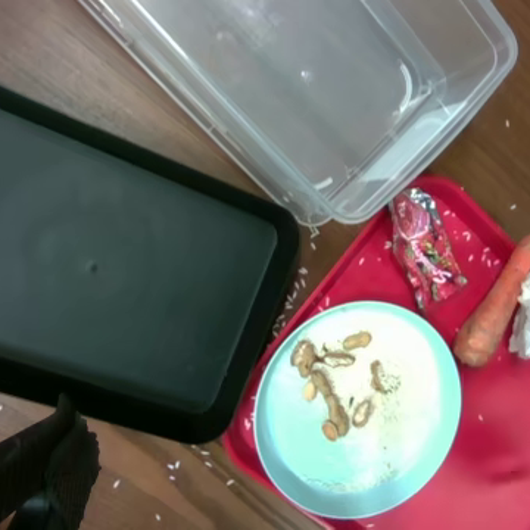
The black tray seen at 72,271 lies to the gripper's left.
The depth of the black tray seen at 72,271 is 0.35 m.
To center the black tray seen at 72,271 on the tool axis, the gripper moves 0.18 m to the left and 0.09 m down.
